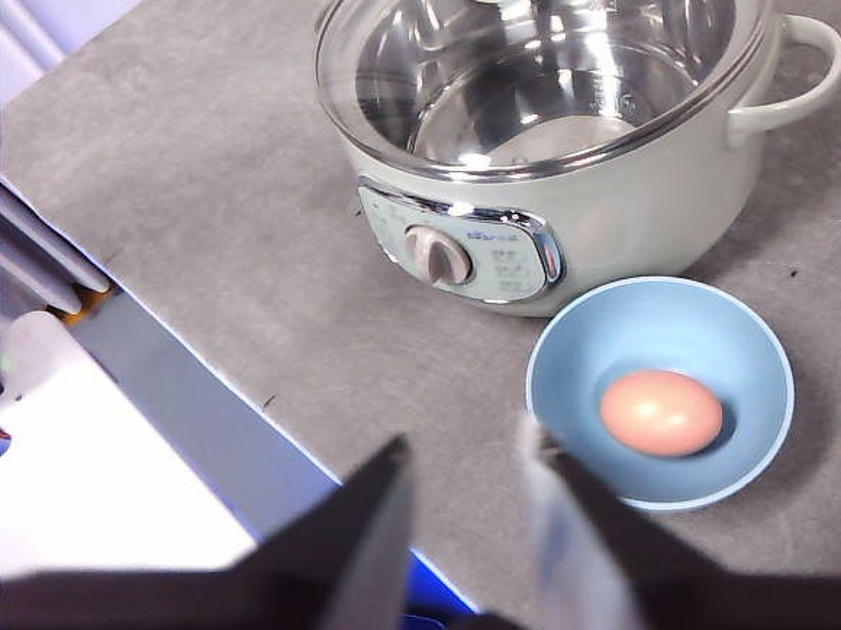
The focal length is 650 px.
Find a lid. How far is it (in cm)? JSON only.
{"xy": [451, 86], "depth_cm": 44.5}
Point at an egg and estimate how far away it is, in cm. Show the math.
Location: (660, 412)
Edge pixels: (601, 412), (721, 412)
Apparent span = 721 - 601 = 120 px
True span ≈ 5.8 cm
Distance = focal length · true span / apparent span = 650 · 5.8 / 120 = 31.4 cm
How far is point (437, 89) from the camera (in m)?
0.441
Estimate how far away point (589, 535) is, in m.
0.089
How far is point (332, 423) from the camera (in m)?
0.401
